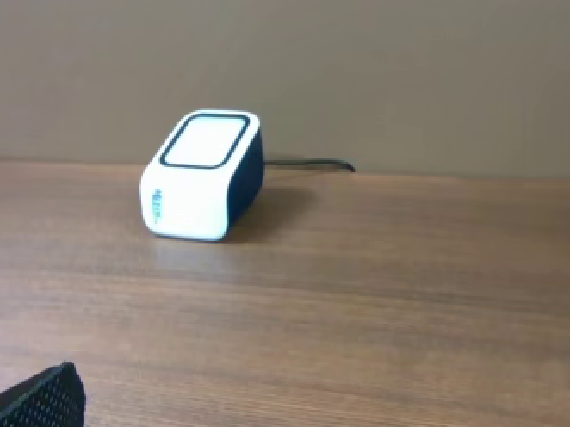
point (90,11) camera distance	638 mm
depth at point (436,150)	599 mm
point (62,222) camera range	593 mm
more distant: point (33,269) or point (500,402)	point (33,269)
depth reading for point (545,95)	536 mm
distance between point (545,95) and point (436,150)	126 mm
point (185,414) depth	345 mm
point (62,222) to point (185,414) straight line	316 mm
